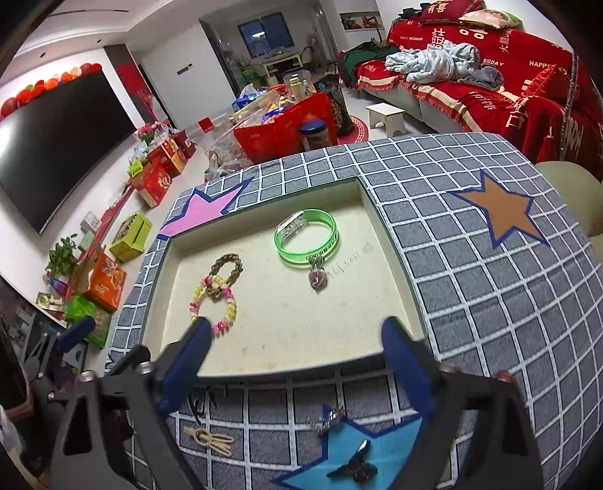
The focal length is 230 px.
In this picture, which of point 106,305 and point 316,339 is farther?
point 106,305

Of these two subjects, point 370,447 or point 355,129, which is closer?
point 370,447

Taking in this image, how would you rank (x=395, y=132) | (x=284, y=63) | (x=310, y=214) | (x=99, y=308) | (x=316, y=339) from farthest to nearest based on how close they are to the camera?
(x=284, y=63)
(x=395, y=132)
(x=99, y=308)
(x=310, y=214)
(x=316, y=339)

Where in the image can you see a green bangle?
(305, 238)

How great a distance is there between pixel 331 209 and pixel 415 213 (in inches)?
4.25

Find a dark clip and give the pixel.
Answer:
[356, 466]

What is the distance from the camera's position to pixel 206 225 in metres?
0.313

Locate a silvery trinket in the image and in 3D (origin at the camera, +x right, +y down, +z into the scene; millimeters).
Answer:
(331, 418), at (29, 128, 151)

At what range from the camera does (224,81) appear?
337.9 cm

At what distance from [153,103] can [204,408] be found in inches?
158.44

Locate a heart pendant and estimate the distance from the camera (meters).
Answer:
(317, 279), 0.229 meters

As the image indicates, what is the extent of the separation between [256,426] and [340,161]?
394 mm

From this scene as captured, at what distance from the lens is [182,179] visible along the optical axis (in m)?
2.104

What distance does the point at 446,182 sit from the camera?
0.267 m

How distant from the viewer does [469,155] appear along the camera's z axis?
0.946 feet

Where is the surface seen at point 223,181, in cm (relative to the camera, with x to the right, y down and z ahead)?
(-15.1, -16.0, 45.2)

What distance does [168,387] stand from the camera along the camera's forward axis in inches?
2.50

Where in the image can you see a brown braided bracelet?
[226,270]

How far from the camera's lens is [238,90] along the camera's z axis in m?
3.911

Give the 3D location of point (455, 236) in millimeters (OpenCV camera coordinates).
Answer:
(181, -24, 216)

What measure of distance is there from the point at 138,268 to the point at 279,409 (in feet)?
5.418

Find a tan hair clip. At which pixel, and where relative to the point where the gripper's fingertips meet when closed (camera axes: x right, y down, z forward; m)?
(209, 437), offset (-0.083, 0.136, 0.032)

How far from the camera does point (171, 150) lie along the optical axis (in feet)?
6.956
